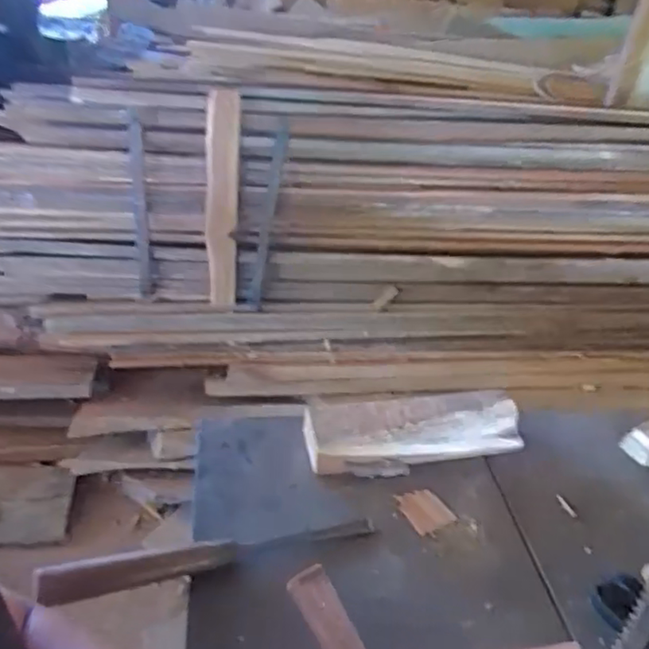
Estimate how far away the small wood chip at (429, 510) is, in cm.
62.8
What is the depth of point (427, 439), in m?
0.671
